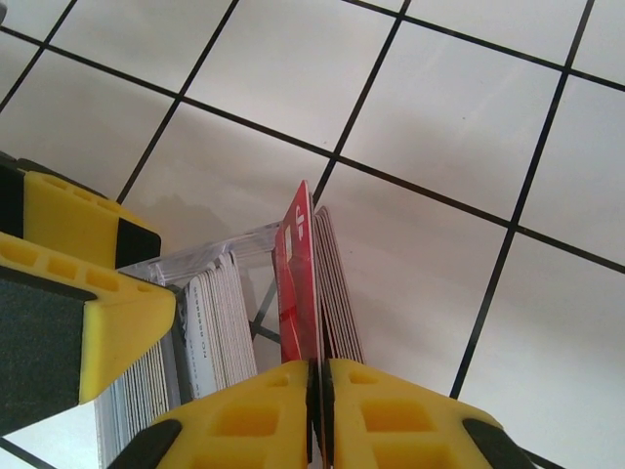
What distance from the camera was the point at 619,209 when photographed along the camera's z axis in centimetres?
19.6

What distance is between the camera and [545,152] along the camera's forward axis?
0.673ft

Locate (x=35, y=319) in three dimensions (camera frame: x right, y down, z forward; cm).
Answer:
(-7.3, 2.1, 10.1)

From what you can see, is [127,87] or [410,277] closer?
[410,277]

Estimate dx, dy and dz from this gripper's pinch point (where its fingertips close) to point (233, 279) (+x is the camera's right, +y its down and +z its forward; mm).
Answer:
(-30, -20, 43)

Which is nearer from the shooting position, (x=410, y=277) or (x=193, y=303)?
(x=193, y=303)

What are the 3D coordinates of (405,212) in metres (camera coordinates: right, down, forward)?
(0.049, -0.014, 0.202)

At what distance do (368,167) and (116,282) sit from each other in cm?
13.7

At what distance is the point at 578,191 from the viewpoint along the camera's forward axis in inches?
7.84

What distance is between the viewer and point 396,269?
0.641 feet

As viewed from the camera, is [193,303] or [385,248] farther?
[385,248]

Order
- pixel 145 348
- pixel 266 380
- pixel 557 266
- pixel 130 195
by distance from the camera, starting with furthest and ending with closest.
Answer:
pixel 130 195 > pixel 557 266 > pixel 145 348 > pixel 266 380

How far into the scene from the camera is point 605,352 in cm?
18.1

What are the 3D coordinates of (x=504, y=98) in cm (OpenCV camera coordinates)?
(10.7, -7.8, 21.4)

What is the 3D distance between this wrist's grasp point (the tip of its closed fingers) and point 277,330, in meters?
0.101

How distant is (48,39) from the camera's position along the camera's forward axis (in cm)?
24.2

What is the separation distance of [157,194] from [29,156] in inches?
3.29

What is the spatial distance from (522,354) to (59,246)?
0.217 metres

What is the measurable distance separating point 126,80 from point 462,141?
0.200 meters

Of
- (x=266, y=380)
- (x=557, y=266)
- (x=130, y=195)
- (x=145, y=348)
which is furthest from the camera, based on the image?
(x=130, y=195)

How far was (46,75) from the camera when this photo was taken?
0.235 meters

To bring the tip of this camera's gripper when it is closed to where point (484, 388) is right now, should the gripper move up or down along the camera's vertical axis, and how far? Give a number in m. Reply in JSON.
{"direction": "down", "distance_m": 0.036}

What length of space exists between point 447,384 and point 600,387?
7.0cm

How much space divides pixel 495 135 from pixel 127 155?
0.206 m

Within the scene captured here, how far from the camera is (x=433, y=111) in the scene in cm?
21.4

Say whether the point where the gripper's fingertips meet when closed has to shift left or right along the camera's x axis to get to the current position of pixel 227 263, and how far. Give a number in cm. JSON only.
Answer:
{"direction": "left", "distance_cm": 3.2}

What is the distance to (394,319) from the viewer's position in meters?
0.190
